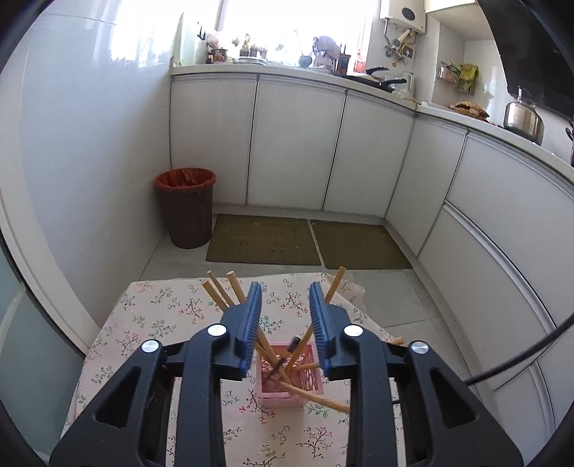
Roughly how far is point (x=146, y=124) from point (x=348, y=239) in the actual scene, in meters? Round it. 1.08 m
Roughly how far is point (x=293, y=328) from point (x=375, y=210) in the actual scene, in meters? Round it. 1.02 m
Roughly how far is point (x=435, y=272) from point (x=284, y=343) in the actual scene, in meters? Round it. 0.84 m
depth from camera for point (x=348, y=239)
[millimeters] 1142 mm
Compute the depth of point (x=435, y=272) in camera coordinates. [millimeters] 797 mm
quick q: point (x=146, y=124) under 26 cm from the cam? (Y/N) N
